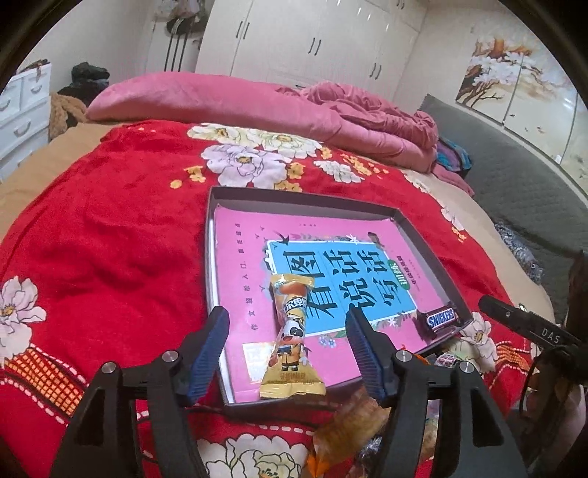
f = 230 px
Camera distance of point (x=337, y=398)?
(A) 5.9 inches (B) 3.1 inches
A
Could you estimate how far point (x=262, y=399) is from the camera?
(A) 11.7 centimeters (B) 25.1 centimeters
A
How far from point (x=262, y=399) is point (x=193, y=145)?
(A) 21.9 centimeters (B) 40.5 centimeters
B
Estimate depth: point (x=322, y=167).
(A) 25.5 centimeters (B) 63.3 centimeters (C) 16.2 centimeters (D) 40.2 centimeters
D
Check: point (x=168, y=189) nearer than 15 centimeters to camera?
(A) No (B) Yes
A
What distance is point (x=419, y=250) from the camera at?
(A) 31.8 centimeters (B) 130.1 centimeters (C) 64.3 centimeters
A
